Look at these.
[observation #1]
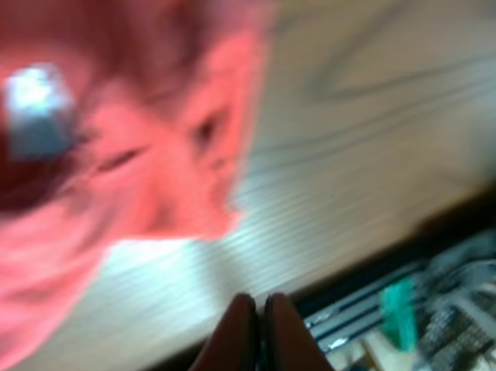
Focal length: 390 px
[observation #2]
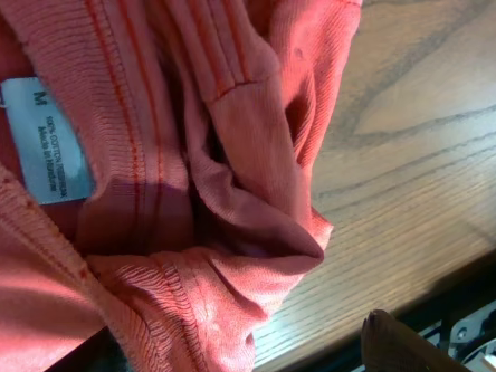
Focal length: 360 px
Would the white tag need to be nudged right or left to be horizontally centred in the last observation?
right

